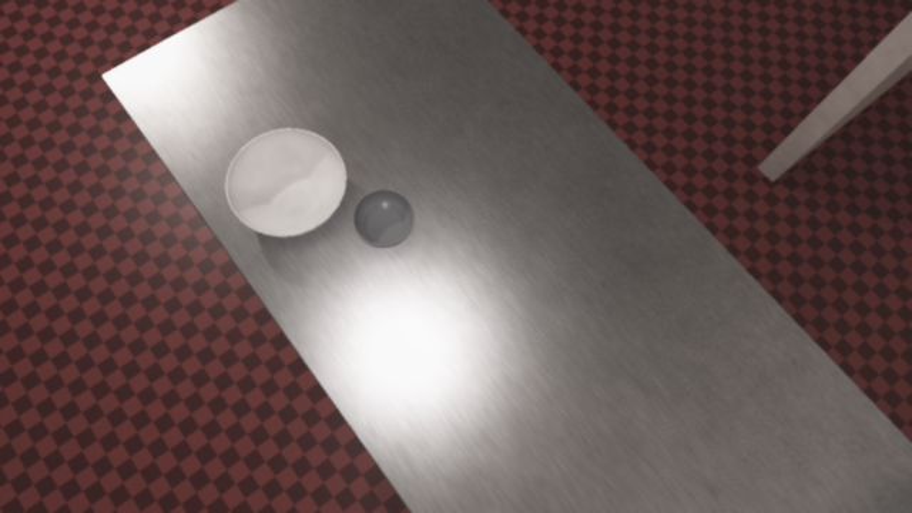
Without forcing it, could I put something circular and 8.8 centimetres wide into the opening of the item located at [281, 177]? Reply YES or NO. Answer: YES
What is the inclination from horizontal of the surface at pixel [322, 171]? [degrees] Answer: 31°
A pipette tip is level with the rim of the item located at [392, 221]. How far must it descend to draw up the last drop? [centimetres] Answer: 2.9 centimetres
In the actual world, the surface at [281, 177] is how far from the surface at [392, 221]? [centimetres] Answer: 18.3 centimetres
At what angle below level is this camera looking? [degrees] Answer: 70°
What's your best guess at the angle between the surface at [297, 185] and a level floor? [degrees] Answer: 0°
